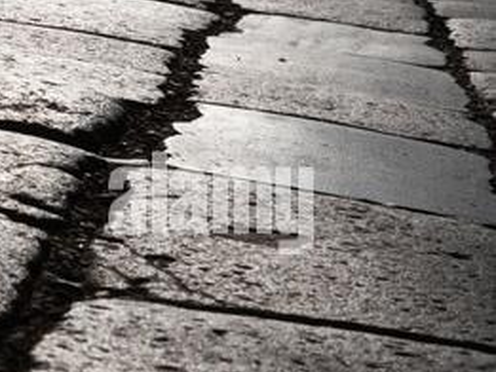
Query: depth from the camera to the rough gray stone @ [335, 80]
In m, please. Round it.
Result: ~1.73 metres
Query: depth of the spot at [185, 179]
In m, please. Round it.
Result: ~1.36 metres
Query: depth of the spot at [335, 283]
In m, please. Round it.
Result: ~1.21 metres
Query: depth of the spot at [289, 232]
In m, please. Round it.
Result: ~1.28 metres
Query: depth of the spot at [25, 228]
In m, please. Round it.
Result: ~1.22 metres
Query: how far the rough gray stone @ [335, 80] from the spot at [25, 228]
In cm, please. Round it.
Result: ~57 centimetres
